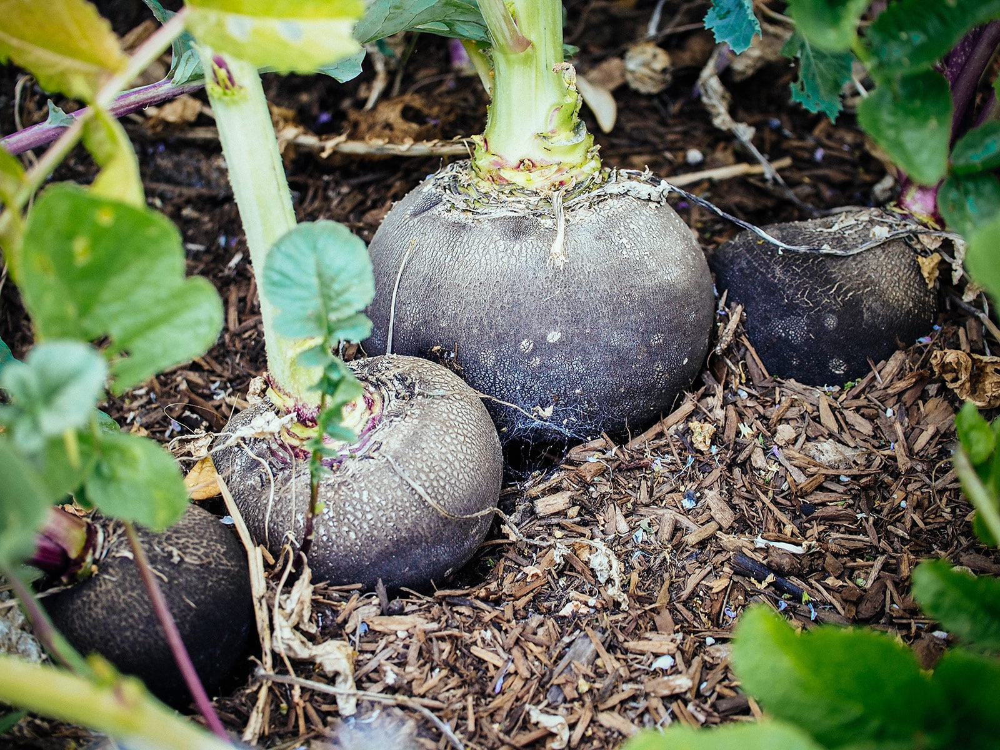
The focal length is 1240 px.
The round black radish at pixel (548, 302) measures nine centimetres across.
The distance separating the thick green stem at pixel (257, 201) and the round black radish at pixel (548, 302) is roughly twelve centimetres.
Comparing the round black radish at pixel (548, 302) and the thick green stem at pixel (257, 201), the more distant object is the round black radish.
